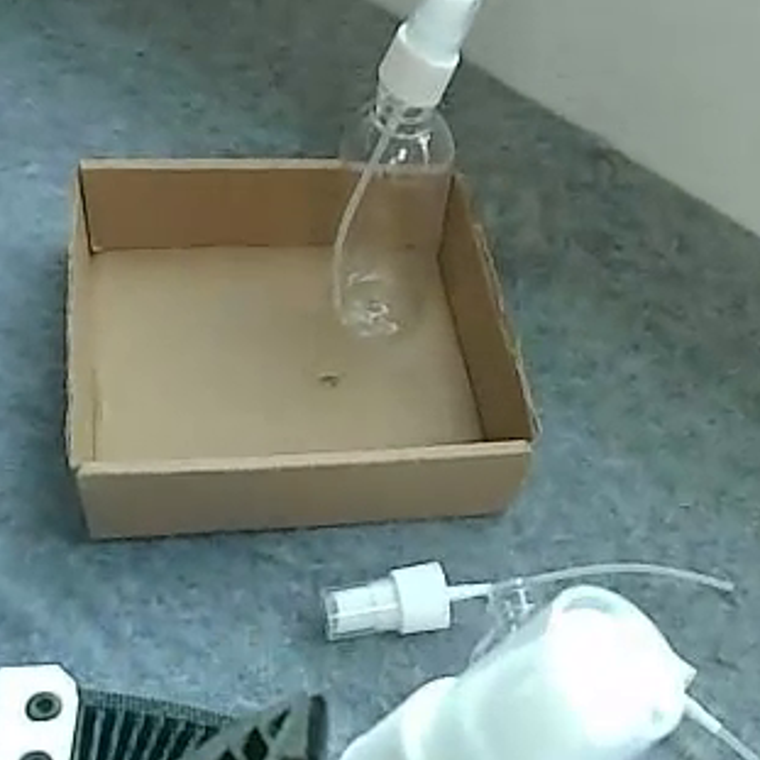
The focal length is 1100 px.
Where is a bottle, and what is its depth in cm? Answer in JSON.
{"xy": [399, 147], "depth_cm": 38.7}
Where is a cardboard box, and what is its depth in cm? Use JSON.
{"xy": [226, 406], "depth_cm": 42.2}
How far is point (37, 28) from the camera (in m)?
0.540
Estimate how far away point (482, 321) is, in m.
0.428
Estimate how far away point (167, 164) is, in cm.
43.1
